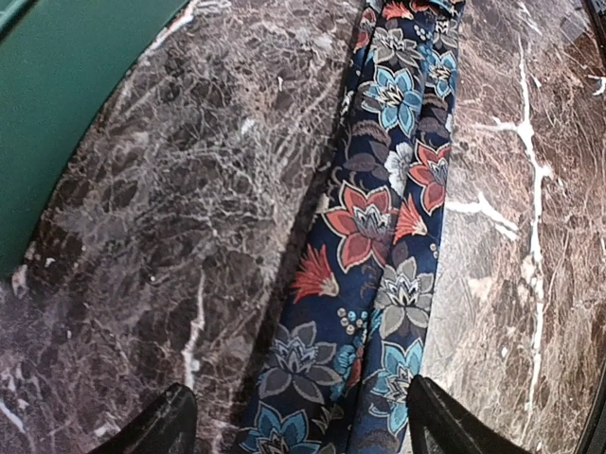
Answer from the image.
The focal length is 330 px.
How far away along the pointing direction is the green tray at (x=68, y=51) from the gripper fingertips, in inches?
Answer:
approx. 2.0 inches
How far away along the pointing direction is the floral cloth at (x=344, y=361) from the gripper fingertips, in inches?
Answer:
approx. 0.8 inches
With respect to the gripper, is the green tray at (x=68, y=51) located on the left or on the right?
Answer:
left
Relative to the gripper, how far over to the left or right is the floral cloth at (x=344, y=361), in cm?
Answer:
right 1.5 centimeters
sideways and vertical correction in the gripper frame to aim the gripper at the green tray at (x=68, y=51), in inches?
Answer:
left 3.7 inches and up 4.4 inches
